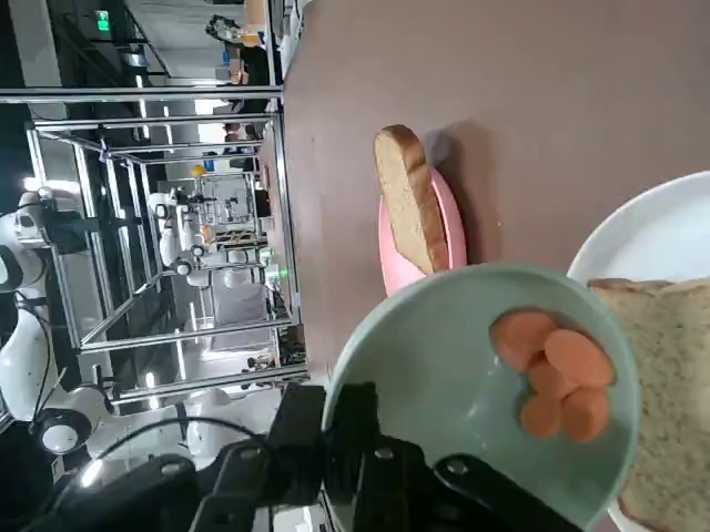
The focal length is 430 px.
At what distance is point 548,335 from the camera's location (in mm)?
162

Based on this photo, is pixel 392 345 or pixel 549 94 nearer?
pixel 392 345

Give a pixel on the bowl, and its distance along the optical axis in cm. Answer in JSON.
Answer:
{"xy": [444, 377], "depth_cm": 18.0}

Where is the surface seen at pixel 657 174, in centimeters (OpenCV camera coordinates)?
(13.6, -4.4, 19.4)

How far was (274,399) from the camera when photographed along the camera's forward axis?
1179 mm

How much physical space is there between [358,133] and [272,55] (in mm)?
1859

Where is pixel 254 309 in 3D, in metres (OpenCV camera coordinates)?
(-0.885, 0.335, 3.662)

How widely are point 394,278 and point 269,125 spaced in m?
2.363

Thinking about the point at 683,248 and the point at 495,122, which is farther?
the point at 495,122

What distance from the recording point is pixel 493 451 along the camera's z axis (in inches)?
6.95

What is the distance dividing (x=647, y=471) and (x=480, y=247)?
20.0cm

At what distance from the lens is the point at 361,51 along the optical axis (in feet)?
2.012

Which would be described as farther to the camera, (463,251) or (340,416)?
(463,251)

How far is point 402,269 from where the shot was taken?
19.96 inches

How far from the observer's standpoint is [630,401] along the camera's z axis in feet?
0.480

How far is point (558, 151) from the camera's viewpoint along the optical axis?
0.831 ft

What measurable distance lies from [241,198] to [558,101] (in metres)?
4.512

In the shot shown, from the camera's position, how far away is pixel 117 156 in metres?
3.467
